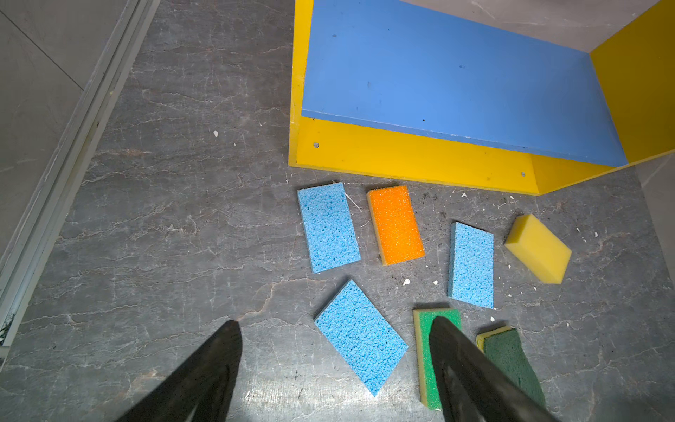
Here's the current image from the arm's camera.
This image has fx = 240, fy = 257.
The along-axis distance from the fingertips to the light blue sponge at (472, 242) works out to 27.1 cm.
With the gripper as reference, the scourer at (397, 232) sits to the right.
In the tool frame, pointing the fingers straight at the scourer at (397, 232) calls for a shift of 10.1 cm right and 12.3 cm down.
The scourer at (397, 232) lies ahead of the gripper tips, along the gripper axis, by 25.3 cm.
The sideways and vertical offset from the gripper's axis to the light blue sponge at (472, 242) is 24.0 cm right and 15.6 cm down.
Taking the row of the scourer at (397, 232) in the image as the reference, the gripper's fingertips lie below it.
